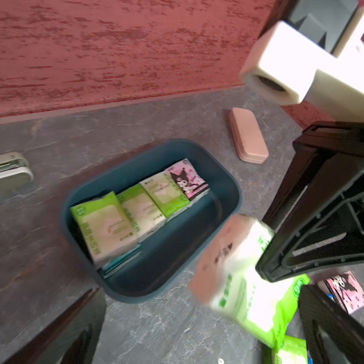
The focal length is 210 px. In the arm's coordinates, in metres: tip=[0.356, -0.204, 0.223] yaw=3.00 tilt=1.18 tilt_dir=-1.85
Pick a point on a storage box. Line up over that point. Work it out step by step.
Storage box: pixel (165, 258)
Where the gripper would land: (149, 335)
Offset right in the picture ≈ 0.009 m
Offset up in the picture ≈ 0.088 m
Picture right, in the arm's axes = (cos(yaw), sin(yaw)) = (cos(3.00), sin(3.00)) = (-0.990, 0.141)
Picture up, in the arm's axes = (-sin(yaw), cos(yaw)) = (-0.141, -0.990)
Move = offset right × picture right + offset up × picture up = 0.009 × (-0.990, 0.141) + 0.088 × (-0.141, -0.990) = (-0.021, -0.086) m
Target = tip + move = (0.356, -0.204) + (-0.021, -0.086) = (0.335, -0.290) m
Distance to move = √((-0.021)² + (-0.086)²) = 0.089 m
Lined up to begin with (within 0.02 m)? 0.089 ≥ 0.02, so no
